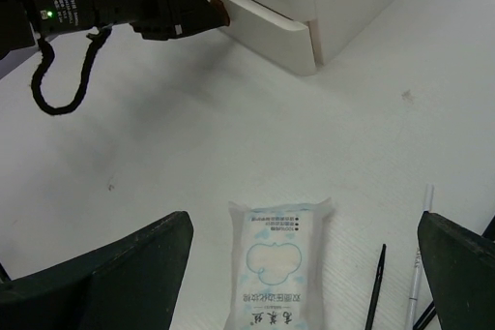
Suppose the lens faces north horizontally: is the white stick at (x=412, y=313) more to the east or west of the image centre? -> east
Suppose the photo fades out column by column, beginning on the left. Is the white stick at (x=412, y=313) gone before the middle of the picture? -> no
